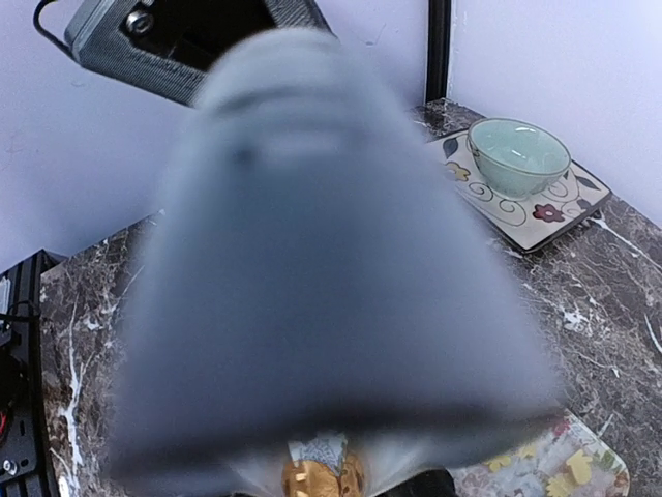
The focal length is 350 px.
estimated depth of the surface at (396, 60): 54.1 centimeters
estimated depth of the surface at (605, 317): 25.6 centimeters
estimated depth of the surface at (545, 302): 27.8 centimeters
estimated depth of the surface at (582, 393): 21.5 centimeters
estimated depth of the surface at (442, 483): 18.1 centimeters
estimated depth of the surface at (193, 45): 7.8 centimeters
